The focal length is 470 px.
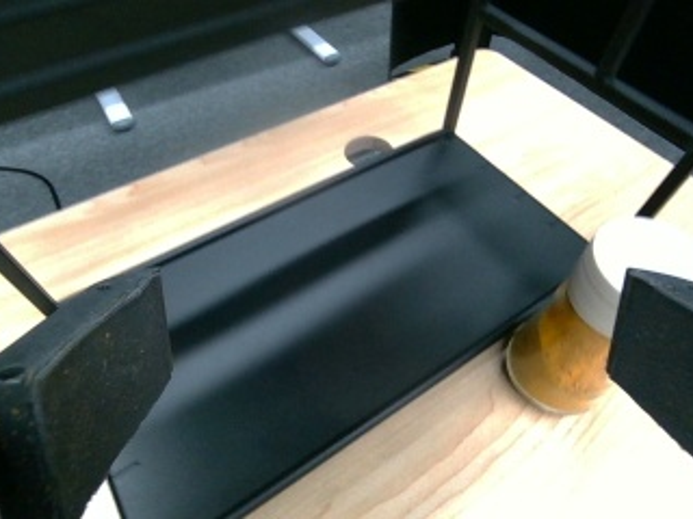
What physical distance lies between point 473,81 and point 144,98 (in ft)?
4.68

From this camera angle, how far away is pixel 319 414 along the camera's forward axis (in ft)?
0.95

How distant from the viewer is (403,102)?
1.674ft

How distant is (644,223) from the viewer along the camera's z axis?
0.24 metres

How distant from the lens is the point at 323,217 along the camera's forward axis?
390mm

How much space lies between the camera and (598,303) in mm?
229

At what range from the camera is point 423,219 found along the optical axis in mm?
393

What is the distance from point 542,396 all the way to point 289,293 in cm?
18.3

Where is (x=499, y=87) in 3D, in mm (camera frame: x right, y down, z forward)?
(174, -197, 537)

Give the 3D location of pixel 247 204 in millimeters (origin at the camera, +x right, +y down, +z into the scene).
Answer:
(-86, -48, 406)

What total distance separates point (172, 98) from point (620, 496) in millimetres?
1713

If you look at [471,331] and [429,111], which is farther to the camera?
[429,111]

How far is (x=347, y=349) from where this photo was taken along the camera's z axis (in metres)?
0.32

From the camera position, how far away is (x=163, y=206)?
0.40 meters

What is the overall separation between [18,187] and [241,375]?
1385 mm

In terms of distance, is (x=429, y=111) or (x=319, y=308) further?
(x=429, y=111)

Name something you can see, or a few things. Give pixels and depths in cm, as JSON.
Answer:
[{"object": "white-lidded jar", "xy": [583, 325], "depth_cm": 24.3}, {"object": "tray", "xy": [347, 293], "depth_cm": 34.6}]

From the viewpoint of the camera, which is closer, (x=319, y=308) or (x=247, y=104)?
(x=319, y=308)
